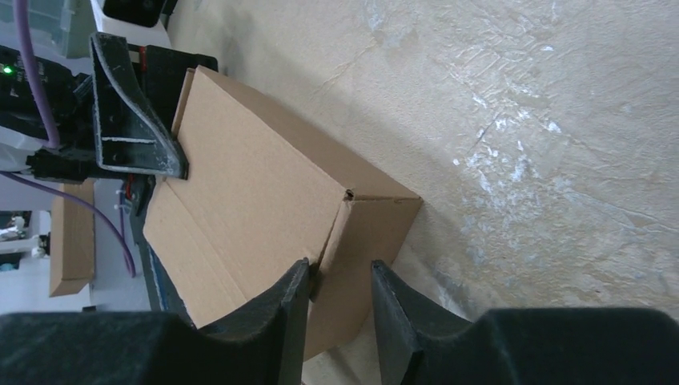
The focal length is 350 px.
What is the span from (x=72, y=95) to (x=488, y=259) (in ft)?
1.189

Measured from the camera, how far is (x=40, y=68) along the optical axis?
11.30 inches

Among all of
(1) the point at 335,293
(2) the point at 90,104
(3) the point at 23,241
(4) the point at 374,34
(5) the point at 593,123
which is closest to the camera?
(5) the point at 593,123

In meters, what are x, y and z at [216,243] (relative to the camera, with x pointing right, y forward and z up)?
(-0.077, 0.207, -0.027)

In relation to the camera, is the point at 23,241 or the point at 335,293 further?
the point at 23,241

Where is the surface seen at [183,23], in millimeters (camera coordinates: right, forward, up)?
(-208, 440, 222)

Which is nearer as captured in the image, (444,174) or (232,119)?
(444,174)

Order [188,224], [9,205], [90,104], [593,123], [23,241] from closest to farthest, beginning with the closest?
[593,123] < [188,224] < [90,104] < [9,205] < [23,241]

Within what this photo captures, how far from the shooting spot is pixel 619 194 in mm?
113

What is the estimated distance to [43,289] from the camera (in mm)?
1859

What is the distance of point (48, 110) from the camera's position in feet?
0.943

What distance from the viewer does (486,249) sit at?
0.145m

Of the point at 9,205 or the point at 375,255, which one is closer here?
the point at 375,255

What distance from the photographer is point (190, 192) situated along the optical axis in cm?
23.2

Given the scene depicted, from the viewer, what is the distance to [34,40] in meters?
0.423

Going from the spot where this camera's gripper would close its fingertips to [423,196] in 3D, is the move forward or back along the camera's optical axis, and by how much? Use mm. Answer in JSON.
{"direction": "forward", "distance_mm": 21}

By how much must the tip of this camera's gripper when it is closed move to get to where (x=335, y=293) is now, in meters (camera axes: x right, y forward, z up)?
(-0.003, 0.012, -0.018)

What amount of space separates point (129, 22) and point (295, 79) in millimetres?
161

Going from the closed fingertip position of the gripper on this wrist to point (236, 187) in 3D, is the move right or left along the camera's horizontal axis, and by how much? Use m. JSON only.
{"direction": "left", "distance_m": 0.060}

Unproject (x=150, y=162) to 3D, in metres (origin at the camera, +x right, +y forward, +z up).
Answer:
(-0.141, 0.250, 0.025)

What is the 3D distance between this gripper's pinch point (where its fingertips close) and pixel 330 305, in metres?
0.029

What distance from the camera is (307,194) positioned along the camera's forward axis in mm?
156

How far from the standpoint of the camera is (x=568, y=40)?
12.5 cm

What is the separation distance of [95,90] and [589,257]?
1.015 feet

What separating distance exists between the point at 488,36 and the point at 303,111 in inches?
5.21

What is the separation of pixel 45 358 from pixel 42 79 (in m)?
0.357

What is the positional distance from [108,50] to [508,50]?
0.260m
